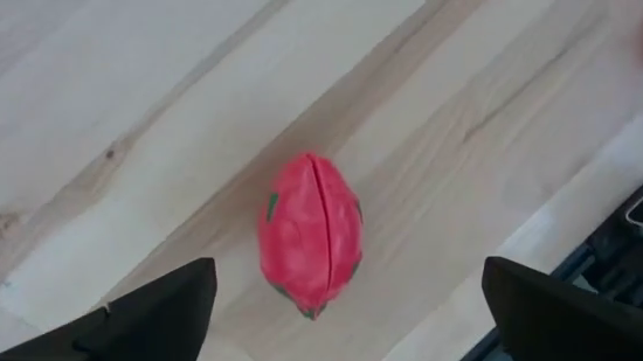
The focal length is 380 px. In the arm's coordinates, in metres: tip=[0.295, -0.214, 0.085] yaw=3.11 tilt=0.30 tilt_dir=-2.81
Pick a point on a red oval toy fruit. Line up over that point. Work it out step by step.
Red oval toy fruit: at (311, 215)
Where the gripper would land: (315, 235)
Gap right in the picture ≈ -0.001 m
Gap up in the picture ≈ 0.007 m
Picture right, in the arm's axes = (cos(yaw), sin(yaw)) = (cos(3.11), sin(3.11)) = (-1.000, 0.032)
Picture up, in the arm's axes = (-sin(yaw), cos(yaw)) = (-0.032, -1.000)
Move = gap right · picture right + gap up · picture up = -0.001 · (-1.000, 0.032) + 0.007 · (-0.032, -1.000) = (0.001, -0.007) m
New position = tip + move = (0.295, -0.214) + (0.001, -0.007) = (0.296, -0.221) m
Distance to move = √(0.001² + (-0.007)²) = 0.007 m
Lined up before the move (within 0.02 m)? 0.007 < 0.02, so yes
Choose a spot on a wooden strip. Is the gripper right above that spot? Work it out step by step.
Wooden strip: at (251, 96)
Where the gripper would land: (315, 235)
Gap right in the picture ≈ -0.018 m
Gap up in the picture ≈ 0.054 m
Picture right, in the arm's axes = (cos(yaw), sin(yaw)) = (cos(3.11), sin(3.11)) = (-1.000, 0.032)
Picture up, in the arm's axes = (-sin(yaw), cos(yaw)) = (-0.032, -1.000)
Move = gap right · picture right + gap up · picture up = -0.018 · (-1.000, 0.032) + 0.054 · (-0.032, -1.000) = (0.016, -0.055) m
New position = tip + move = (0.295, -0.214) + (0.016, -0.055) = (0.311, -0.269) m
Distance to move = √(0.016² + (-0.055)²) = 0.057 m
Lined up (within 0.02 m)? 0.057 ≥ 0.02, so no
